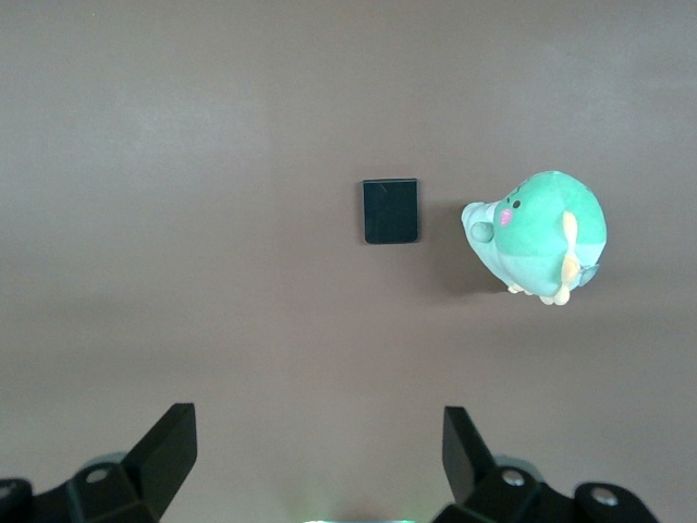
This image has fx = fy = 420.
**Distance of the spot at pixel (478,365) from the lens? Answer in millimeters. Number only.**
609

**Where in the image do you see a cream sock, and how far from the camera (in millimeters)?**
cream sock not visible

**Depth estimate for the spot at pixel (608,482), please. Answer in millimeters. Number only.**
636

